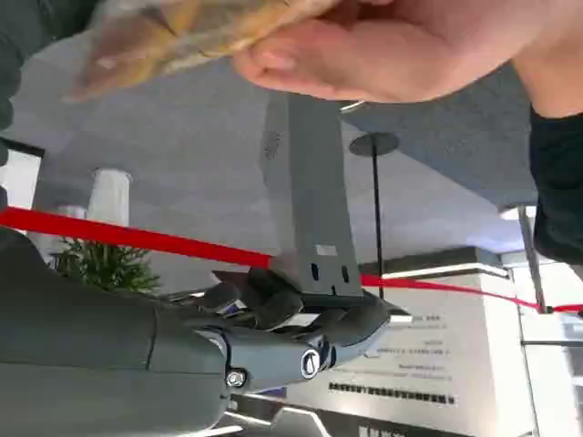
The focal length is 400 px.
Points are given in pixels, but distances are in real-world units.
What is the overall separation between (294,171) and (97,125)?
1453 mm

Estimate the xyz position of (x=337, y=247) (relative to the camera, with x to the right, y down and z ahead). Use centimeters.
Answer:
(12.8, 8.1, 112.4)

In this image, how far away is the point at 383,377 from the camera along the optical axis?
16.428 feet

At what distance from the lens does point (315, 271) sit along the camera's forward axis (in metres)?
1.05

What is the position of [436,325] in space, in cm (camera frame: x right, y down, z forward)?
(170.1, 126.0, 471.0)

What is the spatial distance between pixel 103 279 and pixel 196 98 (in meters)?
1.32

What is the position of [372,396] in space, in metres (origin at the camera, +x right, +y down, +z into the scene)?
(1.021, 2.273, 5.053)

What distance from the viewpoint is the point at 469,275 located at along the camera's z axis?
4.70 m

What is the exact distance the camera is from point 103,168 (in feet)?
8.50

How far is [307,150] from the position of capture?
1184 mm

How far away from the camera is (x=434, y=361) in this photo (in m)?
4.63

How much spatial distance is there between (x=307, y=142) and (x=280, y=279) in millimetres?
418

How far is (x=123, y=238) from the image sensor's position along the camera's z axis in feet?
3.31

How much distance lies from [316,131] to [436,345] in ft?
13.68

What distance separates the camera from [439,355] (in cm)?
460.1

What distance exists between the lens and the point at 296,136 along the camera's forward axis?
117.7 centimetres
